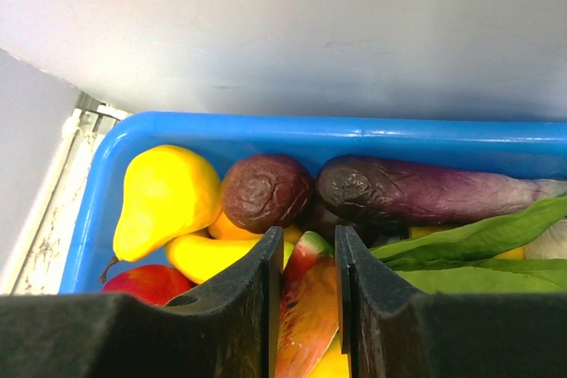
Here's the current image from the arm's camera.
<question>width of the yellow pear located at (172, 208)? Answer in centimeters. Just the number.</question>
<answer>7.1</answer>
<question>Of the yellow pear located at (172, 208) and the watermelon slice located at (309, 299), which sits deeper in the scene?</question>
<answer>yellow pear</answer>
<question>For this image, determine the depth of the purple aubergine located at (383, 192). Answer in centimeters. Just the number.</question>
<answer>20.1</answer>
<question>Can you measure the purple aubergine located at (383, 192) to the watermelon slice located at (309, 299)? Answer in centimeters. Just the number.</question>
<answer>8.6</answer>
